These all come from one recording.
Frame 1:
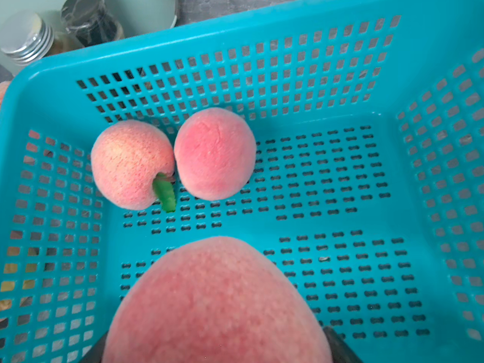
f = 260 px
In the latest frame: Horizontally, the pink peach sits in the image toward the left.
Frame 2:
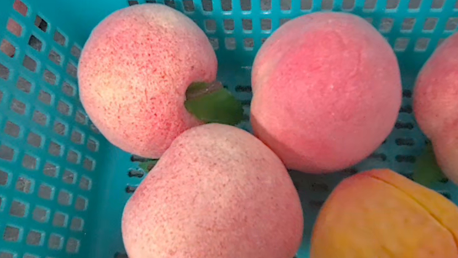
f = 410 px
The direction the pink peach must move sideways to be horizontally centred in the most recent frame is left.
